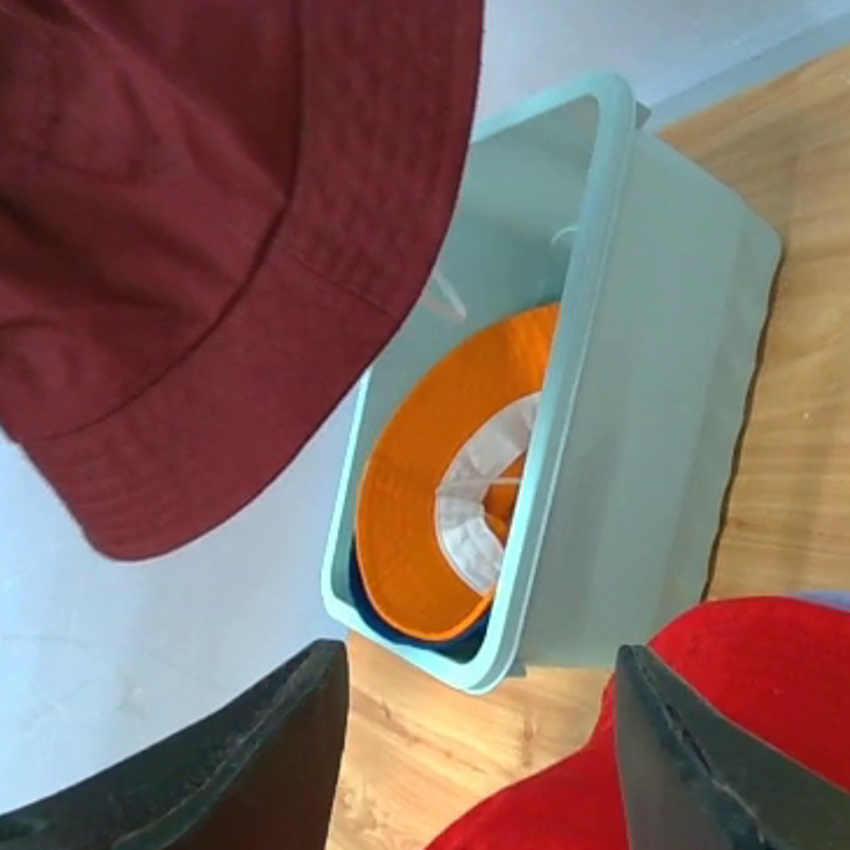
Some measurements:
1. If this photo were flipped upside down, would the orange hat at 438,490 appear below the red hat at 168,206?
No
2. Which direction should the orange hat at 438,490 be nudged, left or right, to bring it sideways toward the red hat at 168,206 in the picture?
Left
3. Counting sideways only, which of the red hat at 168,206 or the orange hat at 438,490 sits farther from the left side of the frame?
The orange hat
